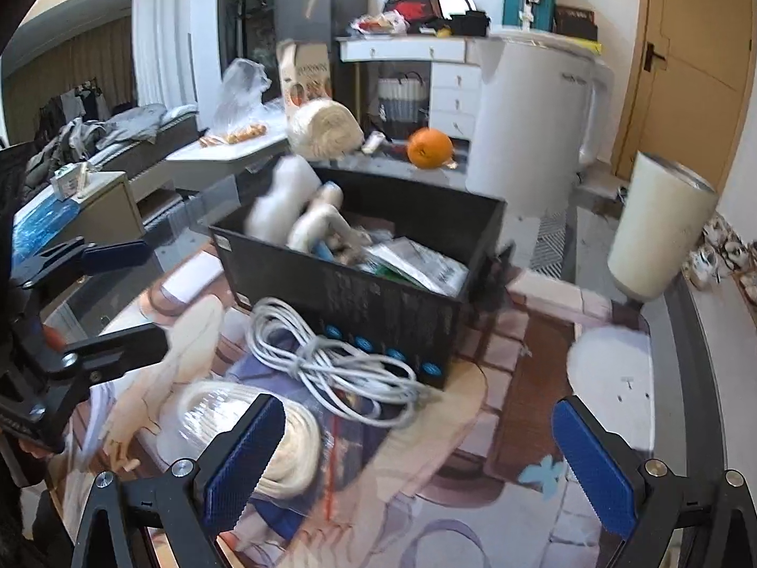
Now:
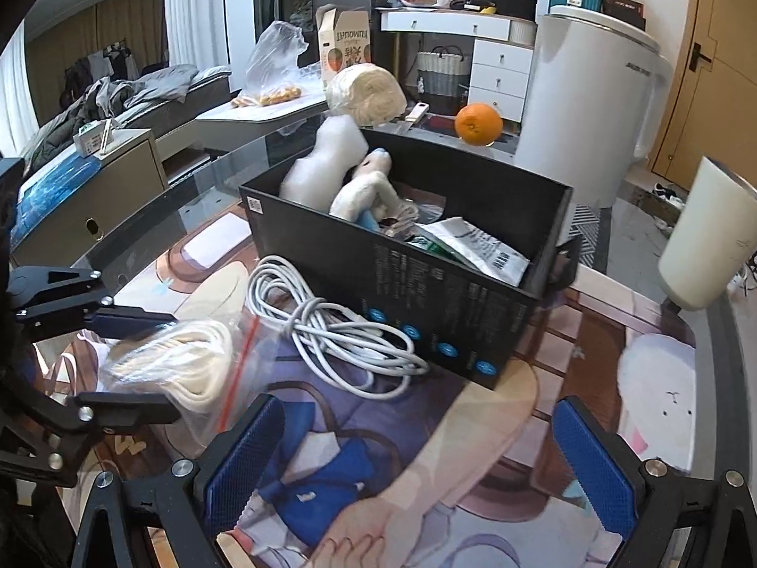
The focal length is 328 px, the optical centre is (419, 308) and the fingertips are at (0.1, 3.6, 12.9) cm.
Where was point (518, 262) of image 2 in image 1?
[462, 274]
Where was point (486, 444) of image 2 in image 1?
[440, 438]
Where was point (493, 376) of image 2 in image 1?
[440, 376]
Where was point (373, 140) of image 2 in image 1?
[325, 175]
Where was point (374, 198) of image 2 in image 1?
[327, 229]
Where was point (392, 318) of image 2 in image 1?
[346, 332]
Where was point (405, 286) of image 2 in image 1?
[352, 303]
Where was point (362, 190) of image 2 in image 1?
[315, 222]
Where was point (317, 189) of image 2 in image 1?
[276, 224]
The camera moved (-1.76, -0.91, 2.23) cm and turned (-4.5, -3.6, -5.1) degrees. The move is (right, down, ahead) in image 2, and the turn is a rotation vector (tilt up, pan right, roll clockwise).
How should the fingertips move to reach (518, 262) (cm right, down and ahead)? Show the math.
In image 1: (462, 274)
Lens distortion: too large to triangulate
Depth by eye ≈ 22.2 cm
Right of the camera ≈ 7.0 cm
Down from the camera ≈ -3.2 cm
From the fingertips = (right, down, depth) - fingertips = (7.0, -3.2, 22.2) - (0.1, 3.6, 12.9) = (6.9, -6.8, 9.3) cm
Between the fingers? no
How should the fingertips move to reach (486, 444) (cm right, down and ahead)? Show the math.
In image 1: (440, 438)
Lens distortion: too large to triangulate
Depth by eye ≈ 15.2 cm
Right of the camera ≈ 3.4 cm
Down from the camera ≈ 6.9 cm
From the fingertips = (right, down, depth) - fingertips = (3.4, 6.9, 15.2) - (0.1, 3.6, 12.9) = (3.3, 3.3, 2.3) cm
Between the fingers? no
